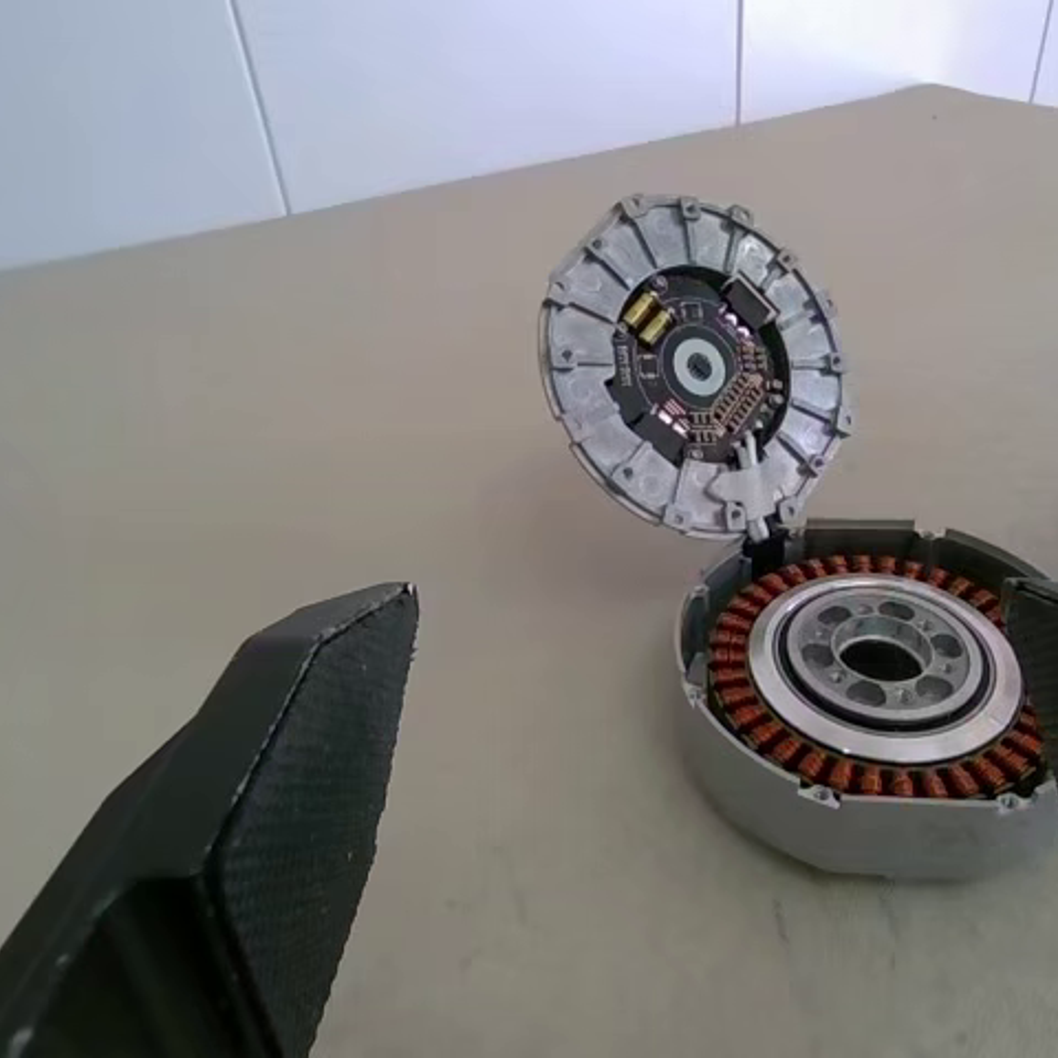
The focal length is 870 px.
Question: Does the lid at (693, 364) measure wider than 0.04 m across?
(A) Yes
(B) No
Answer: A

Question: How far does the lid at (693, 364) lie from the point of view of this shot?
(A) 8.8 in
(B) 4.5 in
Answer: A

